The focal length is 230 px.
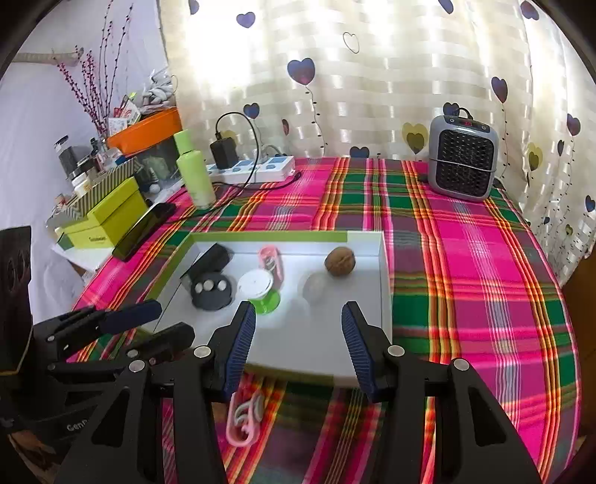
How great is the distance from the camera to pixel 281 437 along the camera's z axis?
0.129 metres

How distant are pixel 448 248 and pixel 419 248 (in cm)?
4.0

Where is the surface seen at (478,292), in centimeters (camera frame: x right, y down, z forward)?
(19.2, 4.5, 18.1)

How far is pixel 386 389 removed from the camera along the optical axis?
0.061 metres

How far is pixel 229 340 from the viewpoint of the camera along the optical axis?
83 millimetres

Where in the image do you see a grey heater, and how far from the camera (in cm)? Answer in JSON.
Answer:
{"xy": [462, 162], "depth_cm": 25.9}

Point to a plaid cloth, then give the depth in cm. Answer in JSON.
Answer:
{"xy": [466, 261], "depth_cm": 21.4}

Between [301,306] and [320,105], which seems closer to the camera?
[301,306]

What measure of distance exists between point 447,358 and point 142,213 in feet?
2.042

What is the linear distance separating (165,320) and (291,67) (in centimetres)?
50.9

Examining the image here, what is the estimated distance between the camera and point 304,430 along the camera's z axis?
131mm

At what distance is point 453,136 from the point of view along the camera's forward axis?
244 mm

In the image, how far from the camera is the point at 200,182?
0.374 meters

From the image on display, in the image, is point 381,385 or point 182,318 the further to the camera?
point 182,318

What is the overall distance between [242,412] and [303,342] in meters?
0.080

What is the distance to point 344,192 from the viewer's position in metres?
0.362

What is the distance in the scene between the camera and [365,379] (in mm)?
73

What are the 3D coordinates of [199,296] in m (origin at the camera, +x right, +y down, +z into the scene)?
(-0.102, 0.050, 0.223)

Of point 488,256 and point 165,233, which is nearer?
point 488,256

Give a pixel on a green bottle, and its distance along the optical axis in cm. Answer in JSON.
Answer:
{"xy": [195, 173], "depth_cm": 35.9}
